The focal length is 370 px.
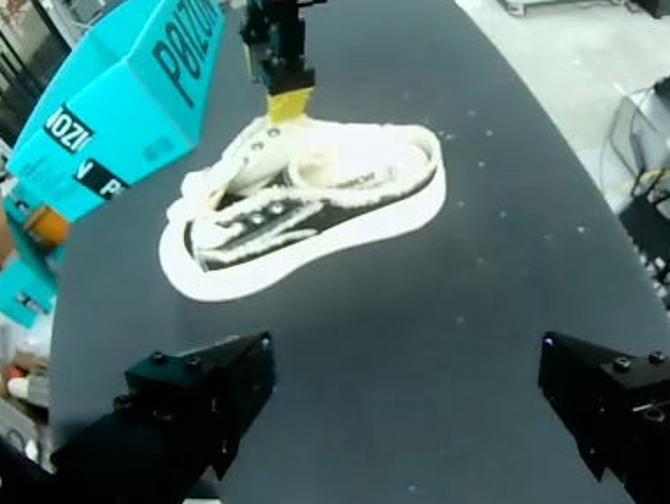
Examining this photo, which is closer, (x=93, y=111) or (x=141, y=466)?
(x=141, y=466)

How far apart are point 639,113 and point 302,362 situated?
39.83 inches

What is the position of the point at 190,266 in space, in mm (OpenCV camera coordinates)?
(-123, 14, 297)

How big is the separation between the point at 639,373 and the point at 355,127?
26.2 centimetres

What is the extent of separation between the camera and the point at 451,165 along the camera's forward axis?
1.002 ft

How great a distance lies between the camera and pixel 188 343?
322 mm

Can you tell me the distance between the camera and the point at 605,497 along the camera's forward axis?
0.158 metres

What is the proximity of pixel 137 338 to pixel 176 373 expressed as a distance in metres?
0.329

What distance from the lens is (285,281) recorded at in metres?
0.313

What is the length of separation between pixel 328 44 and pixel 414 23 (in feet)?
0.399

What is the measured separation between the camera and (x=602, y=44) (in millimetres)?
1163

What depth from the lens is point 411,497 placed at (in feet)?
0.687

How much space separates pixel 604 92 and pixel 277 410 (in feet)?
4.997

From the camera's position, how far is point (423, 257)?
280mm

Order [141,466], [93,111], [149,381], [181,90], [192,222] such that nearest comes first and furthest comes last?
[141,466], [149,381], [192,222], [93,111], [181,90]

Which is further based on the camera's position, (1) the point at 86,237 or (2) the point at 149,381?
(1) the point at 86,237

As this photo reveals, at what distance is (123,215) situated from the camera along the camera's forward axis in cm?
44.3

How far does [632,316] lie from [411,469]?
0.626 ft

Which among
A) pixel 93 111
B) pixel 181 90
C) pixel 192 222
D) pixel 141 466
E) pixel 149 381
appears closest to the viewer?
pixel 141 466

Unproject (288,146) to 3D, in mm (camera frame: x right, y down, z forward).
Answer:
(-38, -80, 279)

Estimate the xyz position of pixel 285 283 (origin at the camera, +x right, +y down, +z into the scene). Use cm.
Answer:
(-4.3, 2.7, 31.3)

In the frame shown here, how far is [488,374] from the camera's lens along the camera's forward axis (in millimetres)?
228
